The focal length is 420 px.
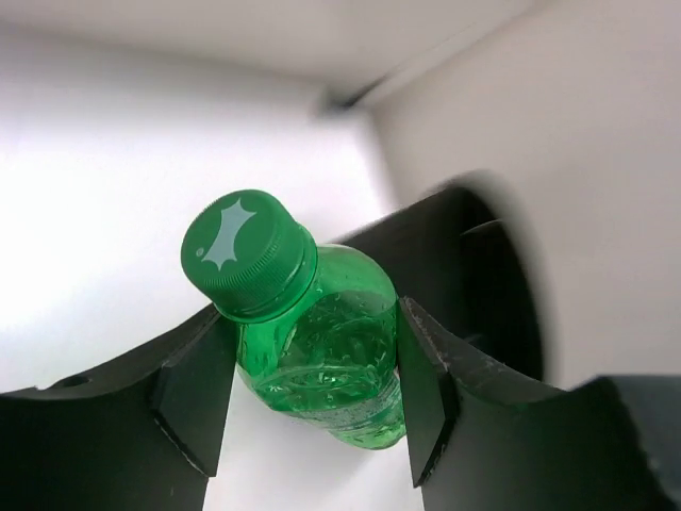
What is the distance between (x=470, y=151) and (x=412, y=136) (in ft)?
0.394

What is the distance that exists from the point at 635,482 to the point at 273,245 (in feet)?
0.261

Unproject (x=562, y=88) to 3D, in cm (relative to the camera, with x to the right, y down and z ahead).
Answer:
(35.0, -25.9, 62.8)

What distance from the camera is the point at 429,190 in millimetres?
802

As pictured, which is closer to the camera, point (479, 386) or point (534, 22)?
point (479, 386)

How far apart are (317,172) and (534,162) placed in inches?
13.94

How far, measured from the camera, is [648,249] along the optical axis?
60.5cm

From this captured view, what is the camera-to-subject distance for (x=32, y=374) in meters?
0.333

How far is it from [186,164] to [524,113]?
0.529 metres

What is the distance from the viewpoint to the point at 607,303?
0.655 m

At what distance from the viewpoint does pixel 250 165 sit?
55.4cm

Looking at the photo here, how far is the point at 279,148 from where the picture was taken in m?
0.604

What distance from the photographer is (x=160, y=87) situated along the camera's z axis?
18.75 inches

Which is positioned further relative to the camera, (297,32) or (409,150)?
(409,150)

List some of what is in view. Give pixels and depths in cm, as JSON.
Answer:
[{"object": "green cap", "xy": [243, 253], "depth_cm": 9.7}, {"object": "tall black bin", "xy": [500, 289], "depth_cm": 48.7}]

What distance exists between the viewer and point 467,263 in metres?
0.498

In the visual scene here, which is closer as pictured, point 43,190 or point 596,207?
point 43,190

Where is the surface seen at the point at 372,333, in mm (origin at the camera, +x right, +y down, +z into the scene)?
(12, 22, 122)
